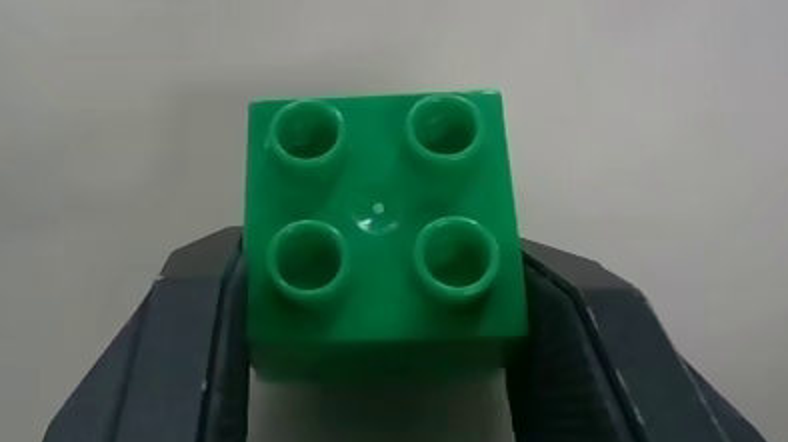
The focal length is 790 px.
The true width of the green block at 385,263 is three centimetres.
